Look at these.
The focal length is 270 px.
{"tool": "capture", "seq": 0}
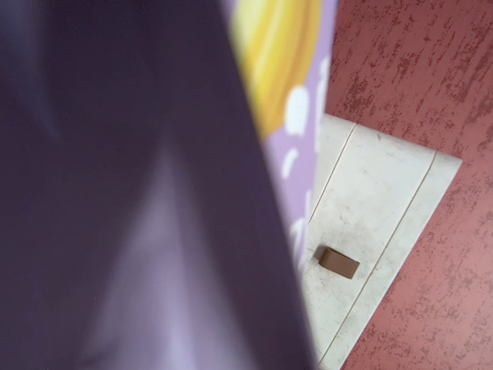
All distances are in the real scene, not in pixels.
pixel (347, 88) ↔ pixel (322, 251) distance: 43.3 cm
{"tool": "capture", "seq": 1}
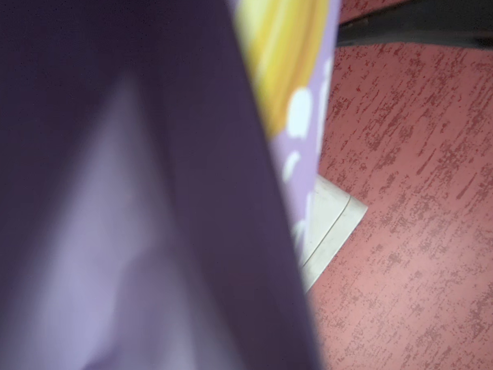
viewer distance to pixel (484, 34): 9.4 cm
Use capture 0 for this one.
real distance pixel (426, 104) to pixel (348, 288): 44.2 cm
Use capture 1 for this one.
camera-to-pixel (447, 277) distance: 61.6 cm
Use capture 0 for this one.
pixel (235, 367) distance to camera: 7.9 cm
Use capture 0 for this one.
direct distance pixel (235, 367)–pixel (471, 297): 62.8 cm
